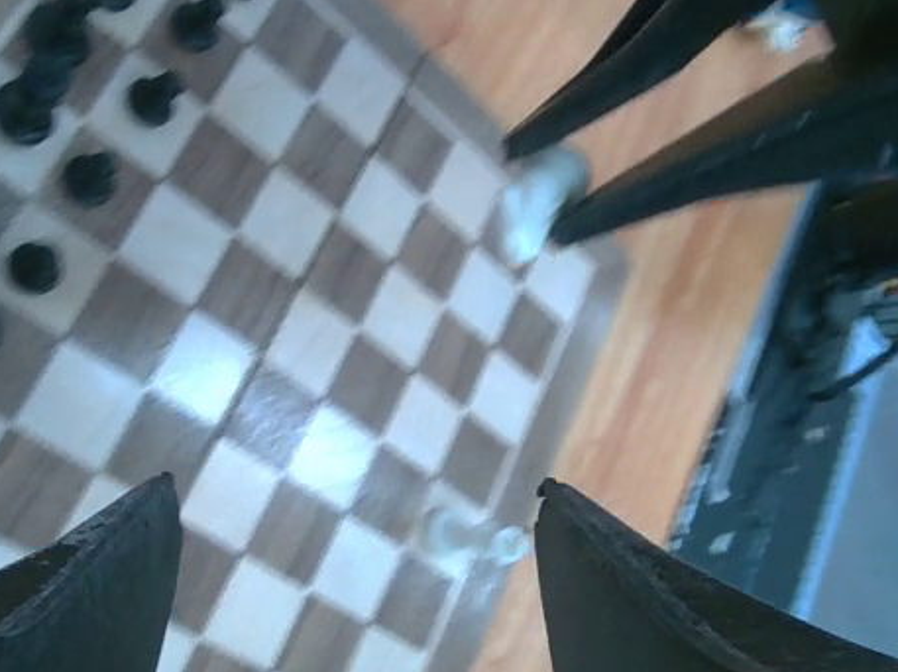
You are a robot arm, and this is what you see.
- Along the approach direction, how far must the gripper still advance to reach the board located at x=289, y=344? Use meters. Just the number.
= 0.123
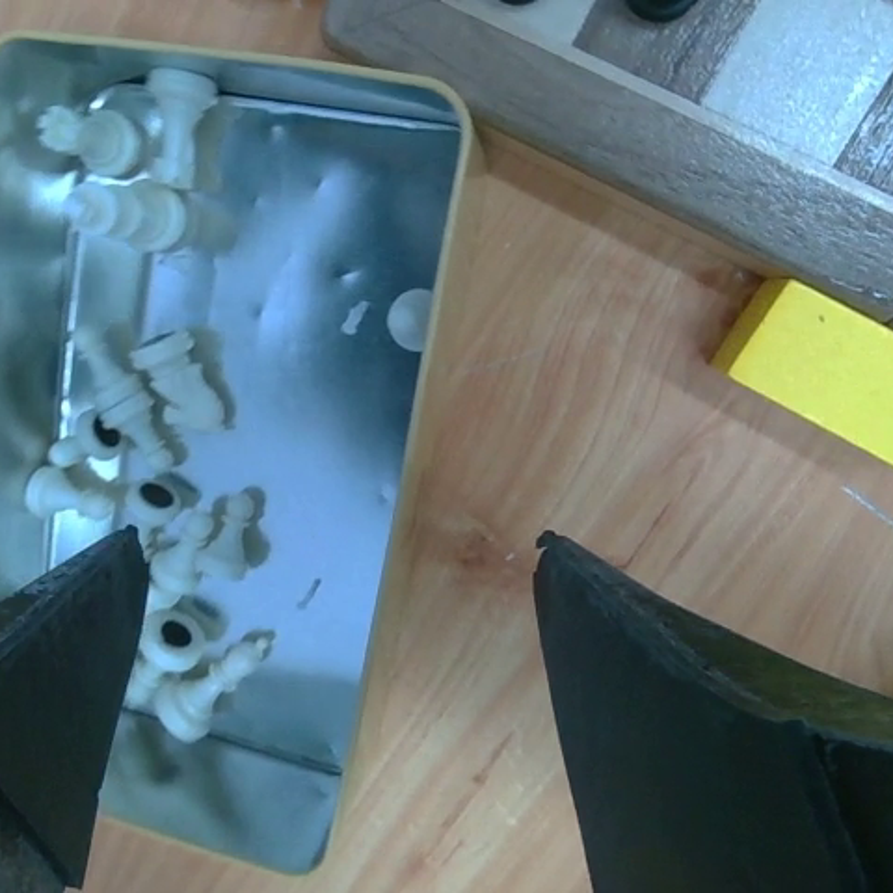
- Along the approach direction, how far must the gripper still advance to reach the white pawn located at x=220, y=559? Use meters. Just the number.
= 0.040
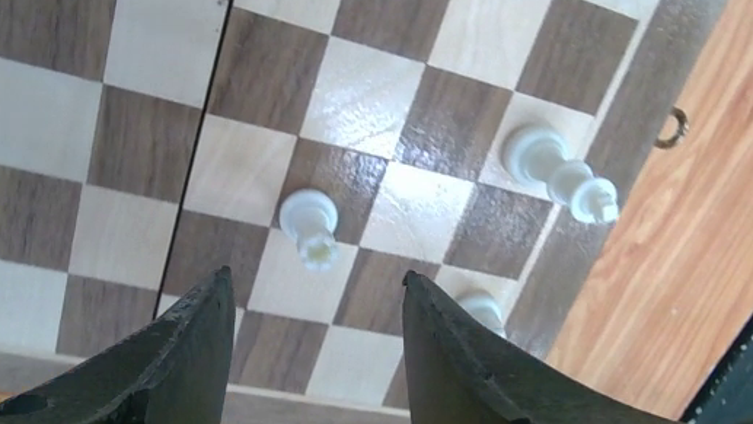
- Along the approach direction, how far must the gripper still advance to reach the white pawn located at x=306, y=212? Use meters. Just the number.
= 0.042
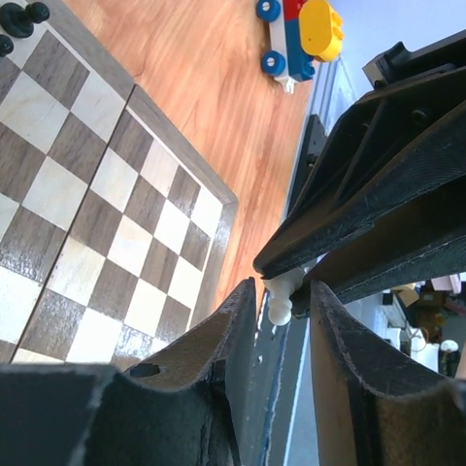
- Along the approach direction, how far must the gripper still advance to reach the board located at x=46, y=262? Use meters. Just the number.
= 0.044
